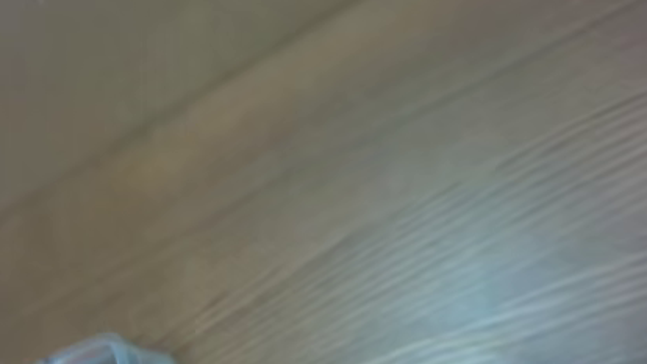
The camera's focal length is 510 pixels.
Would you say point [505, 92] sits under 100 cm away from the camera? Yes.
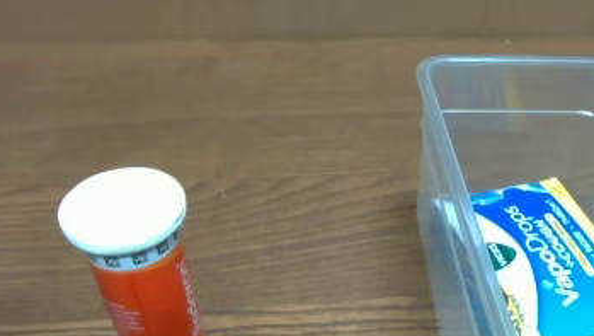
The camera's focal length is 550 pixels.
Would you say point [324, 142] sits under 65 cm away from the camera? Yes.
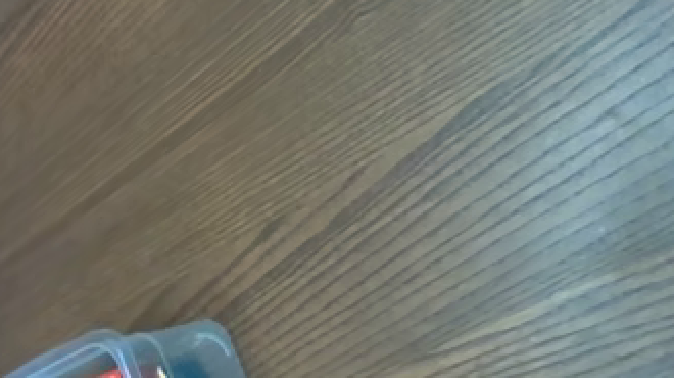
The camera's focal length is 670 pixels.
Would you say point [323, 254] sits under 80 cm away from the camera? Yes.
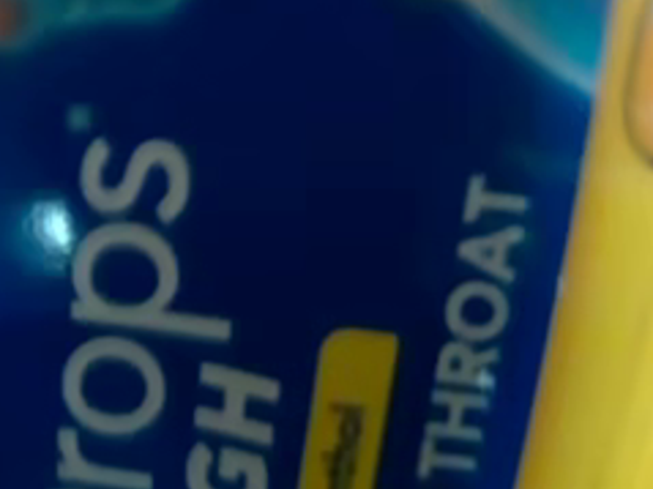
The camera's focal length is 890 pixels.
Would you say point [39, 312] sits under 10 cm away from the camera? Yes.
